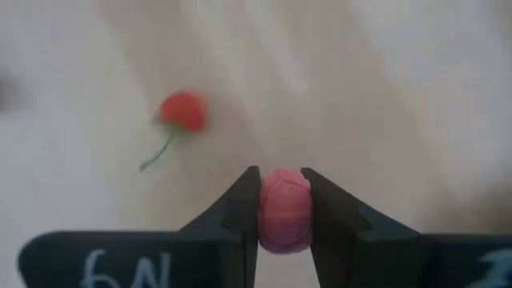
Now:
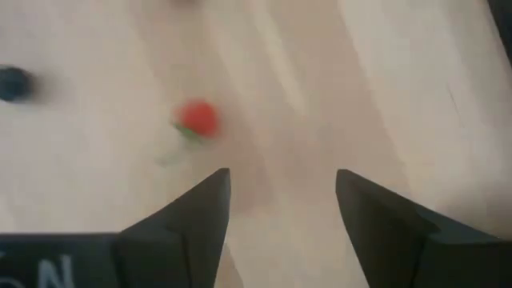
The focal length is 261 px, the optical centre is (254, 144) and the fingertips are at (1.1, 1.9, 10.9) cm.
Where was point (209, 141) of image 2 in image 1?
[197, 136]
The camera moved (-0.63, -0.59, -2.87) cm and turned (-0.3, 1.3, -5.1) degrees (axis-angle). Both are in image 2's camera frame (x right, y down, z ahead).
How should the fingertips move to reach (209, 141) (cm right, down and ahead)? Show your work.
In image 1: (197, 136)
Lens distortion: small
With the camera's turn undone = (197, 136) rotated by (0.3, -1.3, 5.1) degrees = (192, 129)
Parallax in x = 192 - 209 = -17 px
Pixels from centre = 192 - 254 = -62 px
Depth = (focal length * move right - pixels from centre * move ahead) / parallax = (261 * (-0.63) - (-62) * (-2.87)) / (-17) = (-164.43 - 177.94) / (-17) = -342.37 / (-17) = 20.1 cm
Right of the camera = (x - centre x) * depth / focal length = (209 - 254) * 20.1 / 261 = -3.5 cm
Down from the camera = (y - centre y) * depth / focal length = (141 - 144) * 20.1 / 261 = -0.2 cm
From the fingertips = (right, down, depth) - fingertips = (-3.5, -0.2, 20.1) - (1.1, 1.9, 10.9) = (-4.6, -2.1, 9.2) cm
Would closing now pinch that exact spot? no
